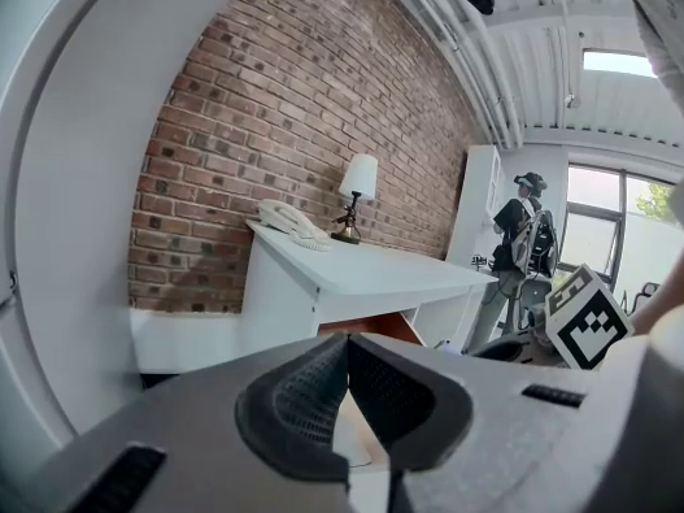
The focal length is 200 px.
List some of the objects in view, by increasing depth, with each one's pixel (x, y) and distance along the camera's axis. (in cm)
white corded telephone: [284, 217]; 57.3 cm
white table lamp: [360, 179]; 77.3 cm
white tall cabinet: [482, 196]; 151.2 cm

